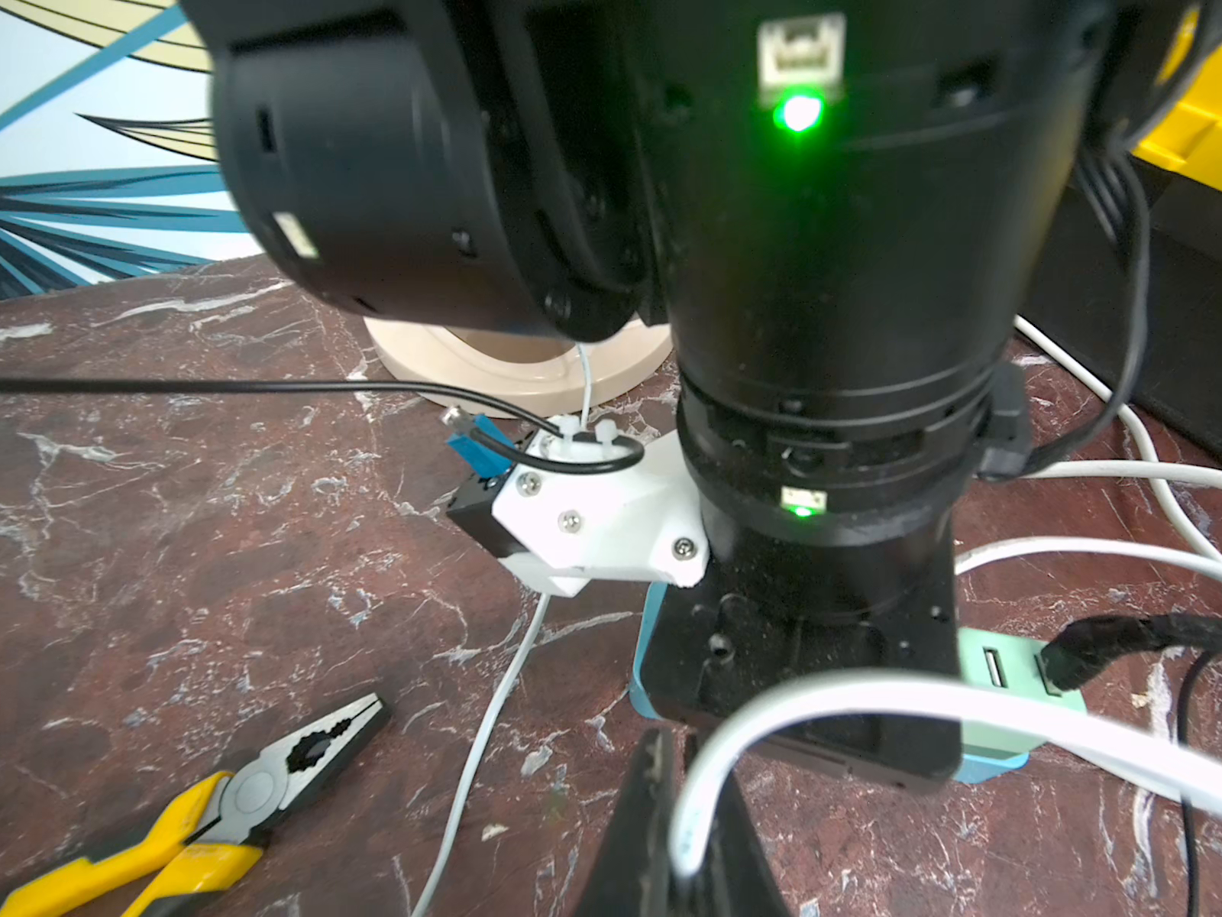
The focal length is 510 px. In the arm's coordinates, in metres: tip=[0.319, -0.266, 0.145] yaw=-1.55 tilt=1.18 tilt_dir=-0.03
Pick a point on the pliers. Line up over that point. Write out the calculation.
Pliers: pixel (206, 838)
Spot straight below the gripper: (633, 839)
Error right in the picture ≈ -0.145 m
Error up in the picture ≈ -0.003 m
Picture right, in the arm's axes = (cos(yaw), sin(yaw)) = (cos(-1.55), sin(-1.55)) = (0.021, -1.000)
Picture up, in the arm's axes = (-sin(yaw), cos(yaw)) = (1.000, 0.021)
Move = error right × picture right + error up × picture up = -0.145 × (0.021, -1.000) + (-0.003) × (1.000, 0.021) = (-0.006, 0.145) m
New position = tip + move = (0.319, -0.266) + (-0.006, 0.145) = (0.313, -0.121) m
Length of the move = √((-0.006)² + 0.145²) = 0.145 m
Lined up already (within 0.02 m)? 0.145 ≥ 0.02, so no
